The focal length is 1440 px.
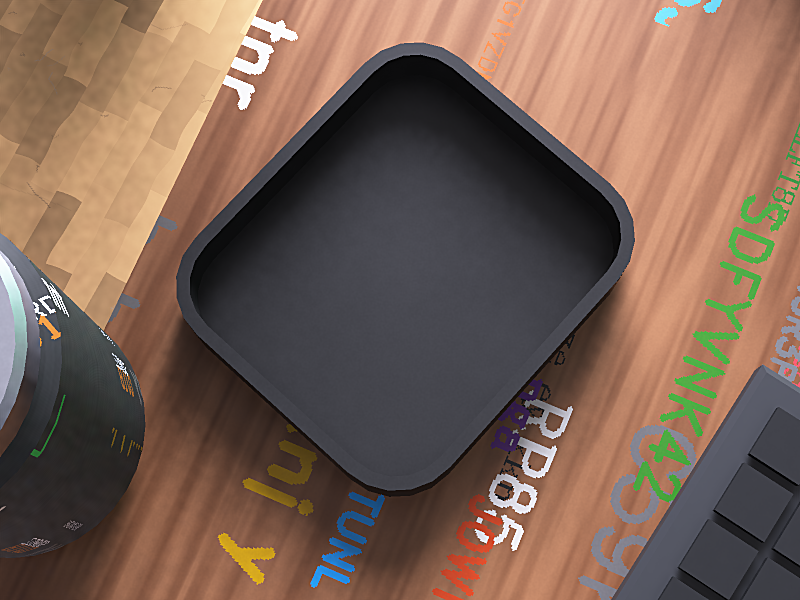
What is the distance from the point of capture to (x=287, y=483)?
0.421 metres

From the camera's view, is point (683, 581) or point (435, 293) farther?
point (435, 293)

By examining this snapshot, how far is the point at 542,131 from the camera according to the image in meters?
0.425

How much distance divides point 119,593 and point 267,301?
9.5cm

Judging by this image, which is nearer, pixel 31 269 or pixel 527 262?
pixel 31 269

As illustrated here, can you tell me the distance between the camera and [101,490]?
389 mm

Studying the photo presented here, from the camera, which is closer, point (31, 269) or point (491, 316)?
point (31, 269)

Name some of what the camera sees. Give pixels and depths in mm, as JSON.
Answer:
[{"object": "tray", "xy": [405, 267], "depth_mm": 432}]

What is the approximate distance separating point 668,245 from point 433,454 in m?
0.096

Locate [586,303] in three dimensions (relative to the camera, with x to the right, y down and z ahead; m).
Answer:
(0.054, 0.001, 0.413)

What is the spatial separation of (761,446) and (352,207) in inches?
5.48

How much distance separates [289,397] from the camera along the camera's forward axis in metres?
0.424

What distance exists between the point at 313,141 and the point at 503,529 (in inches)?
5.03

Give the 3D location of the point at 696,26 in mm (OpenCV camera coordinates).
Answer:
(93, -86, 452)

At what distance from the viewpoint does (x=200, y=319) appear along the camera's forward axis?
41.3 centimetres

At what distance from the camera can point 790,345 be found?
42.9 cm

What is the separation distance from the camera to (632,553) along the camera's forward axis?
0.416 metres

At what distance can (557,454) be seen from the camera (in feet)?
1.386
